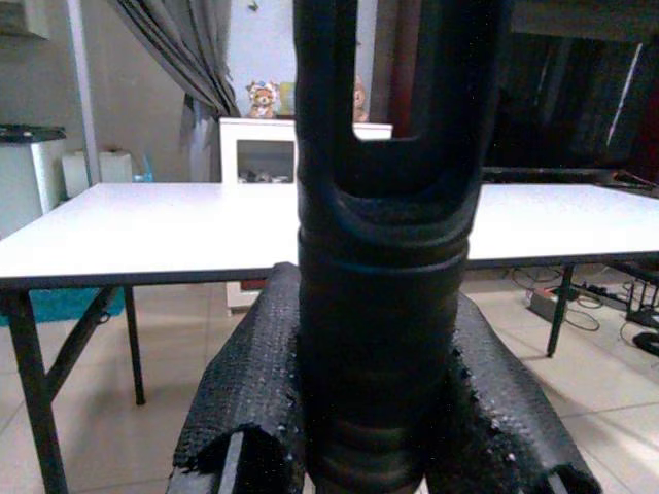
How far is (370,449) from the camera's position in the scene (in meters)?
0.066

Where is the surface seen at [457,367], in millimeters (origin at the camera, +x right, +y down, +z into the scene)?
(20, 19, 63)

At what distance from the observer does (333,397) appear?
0.063 meters

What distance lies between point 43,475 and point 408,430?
85.7 centimetres

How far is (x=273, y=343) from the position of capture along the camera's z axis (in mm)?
65

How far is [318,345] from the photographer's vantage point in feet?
0.203

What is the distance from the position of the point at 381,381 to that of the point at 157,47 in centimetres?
196.8

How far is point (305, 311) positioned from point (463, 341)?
26 mm

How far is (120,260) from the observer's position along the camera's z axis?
60.2 centimetres

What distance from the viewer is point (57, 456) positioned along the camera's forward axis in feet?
2.275

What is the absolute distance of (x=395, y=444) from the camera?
6.6 centimetres

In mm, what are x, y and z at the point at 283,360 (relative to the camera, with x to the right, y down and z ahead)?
(-7, 17, 62)

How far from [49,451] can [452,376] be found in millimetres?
831

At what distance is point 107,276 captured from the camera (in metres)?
0.564

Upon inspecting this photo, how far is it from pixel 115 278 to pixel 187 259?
98 mm

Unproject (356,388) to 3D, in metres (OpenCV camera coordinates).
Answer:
(0.004, 0.021, 0.061)

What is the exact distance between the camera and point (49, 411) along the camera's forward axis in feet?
2.176
